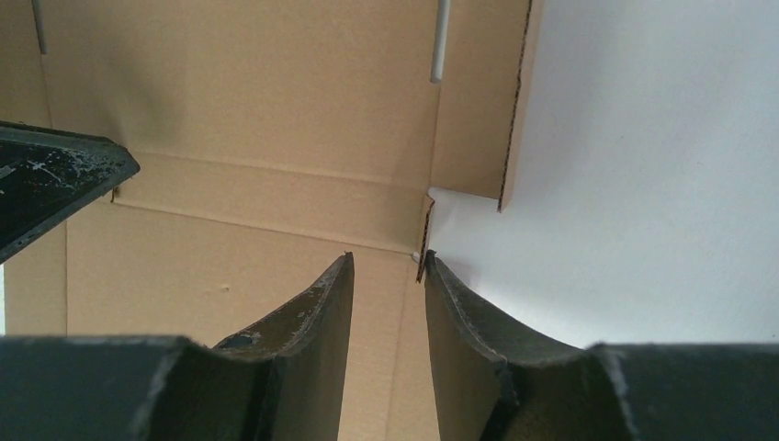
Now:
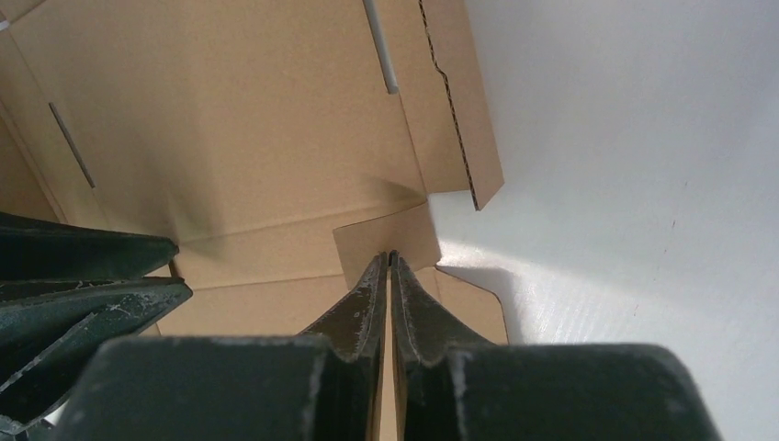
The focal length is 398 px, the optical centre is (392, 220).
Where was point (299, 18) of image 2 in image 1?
out of view
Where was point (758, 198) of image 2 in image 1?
out of view
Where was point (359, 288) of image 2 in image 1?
on the gripper
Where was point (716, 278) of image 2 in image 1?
out of view
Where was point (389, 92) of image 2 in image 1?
moved
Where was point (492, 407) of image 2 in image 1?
on the gripper
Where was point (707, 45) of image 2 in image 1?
out of view
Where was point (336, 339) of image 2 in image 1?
on the gripper
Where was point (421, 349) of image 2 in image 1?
on the gripper
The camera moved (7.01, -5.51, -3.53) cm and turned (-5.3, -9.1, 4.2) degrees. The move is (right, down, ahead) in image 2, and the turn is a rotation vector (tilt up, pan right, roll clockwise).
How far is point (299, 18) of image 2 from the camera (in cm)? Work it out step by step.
Match in image 1: out of view, so can't triangulate
Depth ≈ 15.3 cm
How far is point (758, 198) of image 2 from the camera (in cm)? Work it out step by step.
Match in image 1: out of view, so can't triangulate
Depth ≈ 11.9 cm
